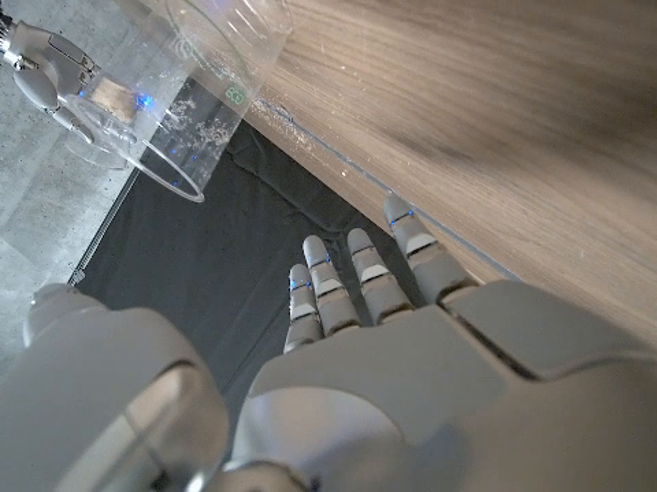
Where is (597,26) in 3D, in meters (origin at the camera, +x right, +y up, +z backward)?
(0.069, 0.052, -0.089)

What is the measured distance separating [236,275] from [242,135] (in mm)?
374

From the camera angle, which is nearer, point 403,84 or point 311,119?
point 403,84

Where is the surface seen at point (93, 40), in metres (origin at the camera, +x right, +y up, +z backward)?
(-0.669, 0.539, -0.808)

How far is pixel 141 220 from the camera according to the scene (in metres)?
0.934

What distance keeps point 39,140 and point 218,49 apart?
3.436 ft

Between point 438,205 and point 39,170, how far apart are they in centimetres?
116.9

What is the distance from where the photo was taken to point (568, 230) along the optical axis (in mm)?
175

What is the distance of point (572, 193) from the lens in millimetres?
149

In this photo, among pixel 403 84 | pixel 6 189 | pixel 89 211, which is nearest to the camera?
pixel 403 84

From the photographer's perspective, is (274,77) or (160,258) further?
(160,258)

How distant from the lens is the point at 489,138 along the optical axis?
158mm

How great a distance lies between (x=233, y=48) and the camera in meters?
0.179

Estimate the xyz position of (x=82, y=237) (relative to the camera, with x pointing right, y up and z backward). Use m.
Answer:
(-0.926, 0.031, -1.048)

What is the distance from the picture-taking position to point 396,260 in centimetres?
60.7

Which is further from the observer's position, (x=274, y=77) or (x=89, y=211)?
(x=89, y=211)

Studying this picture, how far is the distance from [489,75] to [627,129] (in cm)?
4.5

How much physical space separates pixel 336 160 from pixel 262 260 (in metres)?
0.364

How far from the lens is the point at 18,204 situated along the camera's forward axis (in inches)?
34.04

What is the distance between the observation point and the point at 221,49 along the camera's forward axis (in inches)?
6.91

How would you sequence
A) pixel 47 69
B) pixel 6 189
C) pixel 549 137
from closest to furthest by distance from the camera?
1. pixel 549 137
2. pixel 47 69
3. pixel 6 189

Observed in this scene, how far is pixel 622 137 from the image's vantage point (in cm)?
11.1

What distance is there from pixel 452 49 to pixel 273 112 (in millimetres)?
385
